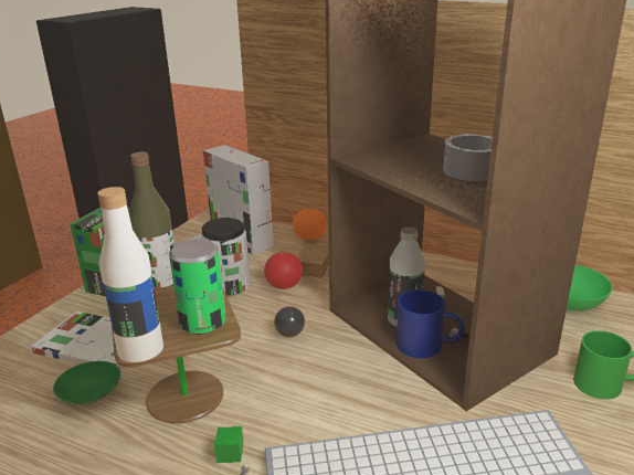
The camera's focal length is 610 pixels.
| the jar at (230, 252) distance to camera (mm) | 1216 |
| Euclidean the box at (241, 192)–the keyboard at (418, 467) (mm) | 752 |
| the box at (241, 192) depth (from camera) (mm) | 1374 |
| the keyboard at (418, 467)/the spot at (346, 156) farther from lens | spot at (346, 156) |
